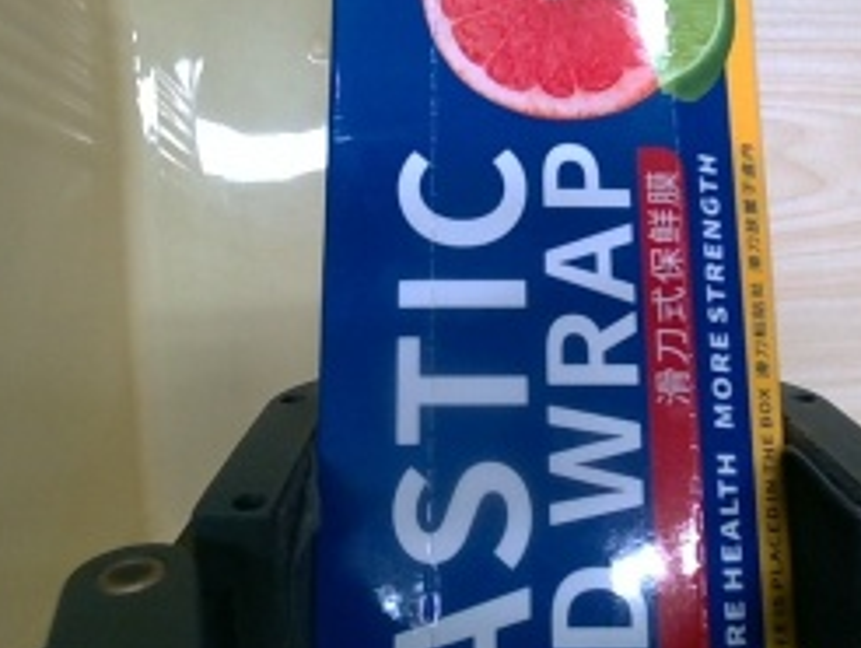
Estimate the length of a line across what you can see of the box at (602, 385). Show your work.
Physical span: about 5.1 cm
Edges: (323, 385), (775, 385)
Span in pixels = 775 - 323 = 452 px
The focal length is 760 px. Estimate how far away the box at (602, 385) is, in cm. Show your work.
Distance from the camera = focal length * physical span / span in pixels = 760 * 5.1 / 452 = 8.6 cm
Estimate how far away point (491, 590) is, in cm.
8.2
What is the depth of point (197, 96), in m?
0.262
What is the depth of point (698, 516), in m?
0.084
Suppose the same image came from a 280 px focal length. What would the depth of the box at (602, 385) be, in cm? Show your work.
Distance from the camera = focal length * physical span / span in pixels = 280 * 5.1 / 452 = 3.2 cm
